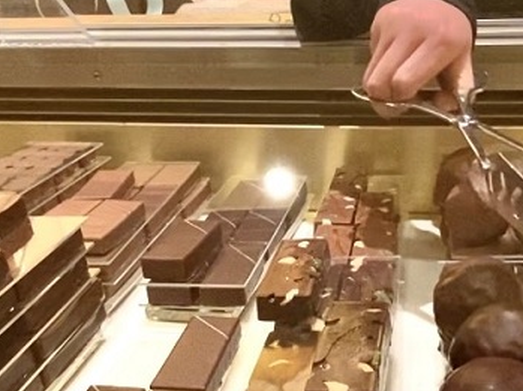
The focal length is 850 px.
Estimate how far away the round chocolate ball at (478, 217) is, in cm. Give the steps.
Edge pixels: (440, 225), (508, 225)
Physical size: about 3.7 cm
Apparent size = 508 - 440 = 68 px
Distance = focal length * physical size / apparent size = 850 * 3.7 / 68 = 46.2 cm
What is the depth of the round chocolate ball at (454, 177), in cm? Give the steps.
Edge pixels: (468, 149), (435, 207)
Physical size: about 4.0 cm
Apparent size = sqrt((468 - 435)^2 + (207 - 149)^2) = 67 px
Distance = focal length * physical size / apparent size = 850 * 4.0 / 67 = 50.7 cm
